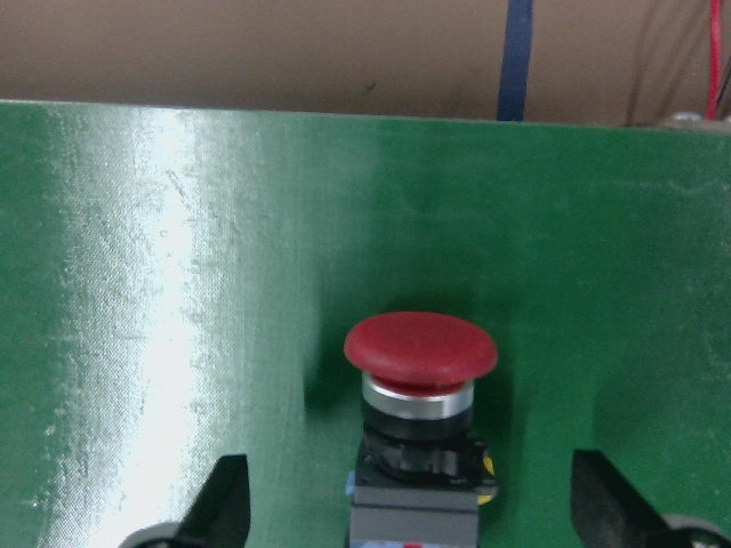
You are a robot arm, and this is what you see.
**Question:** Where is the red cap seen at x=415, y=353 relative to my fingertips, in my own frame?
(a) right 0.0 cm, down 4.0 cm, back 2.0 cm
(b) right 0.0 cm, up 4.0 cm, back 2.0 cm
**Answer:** b

